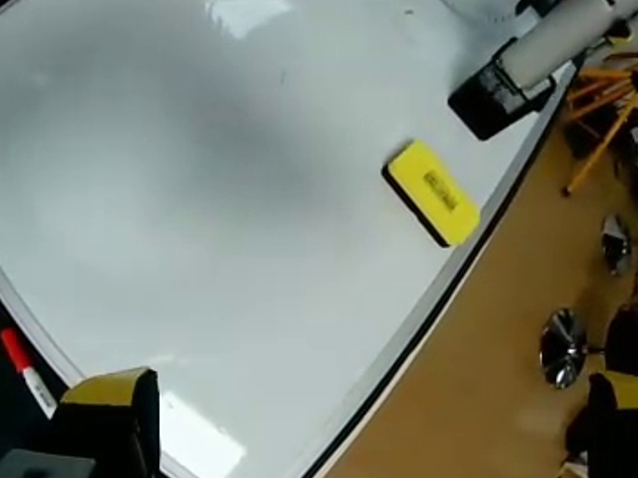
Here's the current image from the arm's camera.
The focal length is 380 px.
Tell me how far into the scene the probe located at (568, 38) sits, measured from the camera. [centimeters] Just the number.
30.2
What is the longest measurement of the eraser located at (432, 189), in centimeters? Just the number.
11.3
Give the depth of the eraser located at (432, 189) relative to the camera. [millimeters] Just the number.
381
